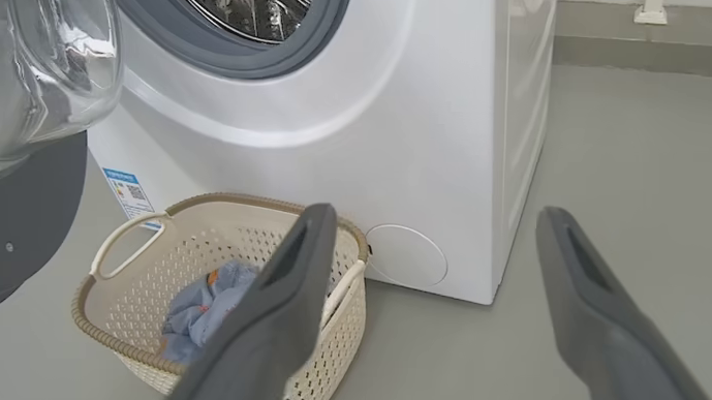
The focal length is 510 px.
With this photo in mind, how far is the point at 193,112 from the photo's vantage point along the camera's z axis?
60.5 cm

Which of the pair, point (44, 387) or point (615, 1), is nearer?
point (44, 387)

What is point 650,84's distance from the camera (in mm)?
938

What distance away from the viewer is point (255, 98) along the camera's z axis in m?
0.557

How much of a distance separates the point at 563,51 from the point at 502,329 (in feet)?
2.335

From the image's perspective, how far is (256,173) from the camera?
607 millimetres

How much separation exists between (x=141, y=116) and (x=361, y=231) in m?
0.299

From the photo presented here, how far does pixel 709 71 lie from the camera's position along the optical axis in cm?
91.8

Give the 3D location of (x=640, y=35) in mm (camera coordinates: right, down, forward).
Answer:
(591, -338, 966)

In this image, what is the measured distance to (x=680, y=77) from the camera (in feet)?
3.078

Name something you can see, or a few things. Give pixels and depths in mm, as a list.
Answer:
- basket (112, 304): 586 mm

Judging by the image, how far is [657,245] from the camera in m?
0.622

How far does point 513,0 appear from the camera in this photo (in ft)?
1.335

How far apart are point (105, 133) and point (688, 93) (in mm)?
981

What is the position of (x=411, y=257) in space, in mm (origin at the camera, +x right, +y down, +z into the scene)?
(64, 64, 579)

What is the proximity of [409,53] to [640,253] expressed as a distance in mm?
419

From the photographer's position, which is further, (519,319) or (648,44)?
(648,44)

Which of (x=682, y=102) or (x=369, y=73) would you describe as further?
(x=682, y=102)
